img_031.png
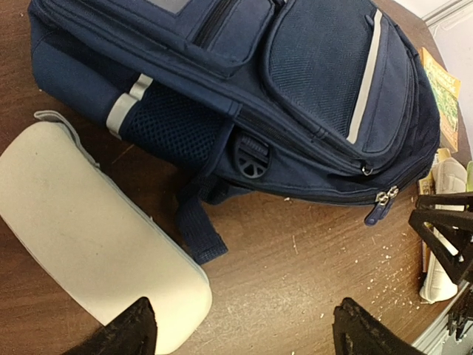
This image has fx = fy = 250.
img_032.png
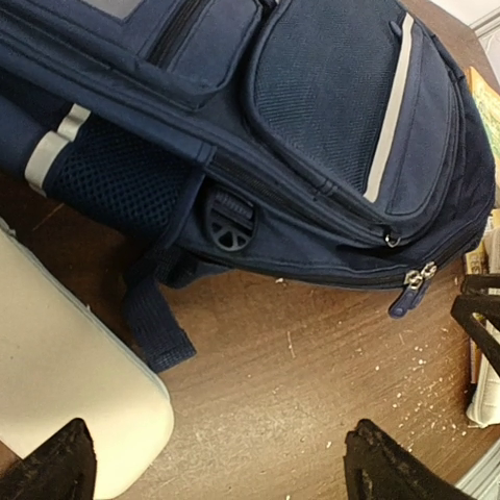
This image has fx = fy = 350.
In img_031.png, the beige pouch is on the left.
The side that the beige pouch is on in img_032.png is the left.
